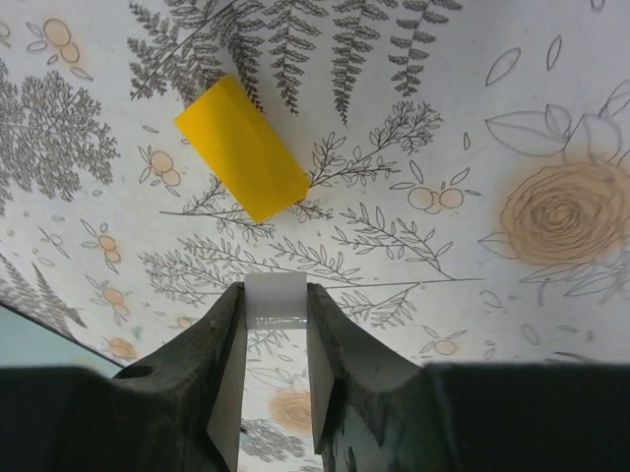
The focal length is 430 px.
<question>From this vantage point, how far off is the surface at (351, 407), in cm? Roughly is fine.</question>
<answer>Close to 6 centimeters.</answer>
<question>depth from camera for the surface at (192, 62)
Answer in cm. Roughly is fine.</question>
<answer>Its depth is about 15 centimeters.</answer>
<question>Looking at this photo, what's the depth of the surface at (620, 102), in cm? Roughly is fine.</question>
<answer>13 centimeters.</answer>
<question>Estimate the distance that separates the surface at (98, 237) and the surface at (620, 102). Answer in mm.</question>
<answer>~214 millimeters</answer>
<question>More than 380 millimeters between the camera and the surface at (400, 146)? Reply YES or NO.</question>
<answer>NO</answer>
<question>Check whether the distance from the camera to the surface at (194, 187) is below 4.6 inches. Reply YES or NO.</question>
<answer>NO</answer>
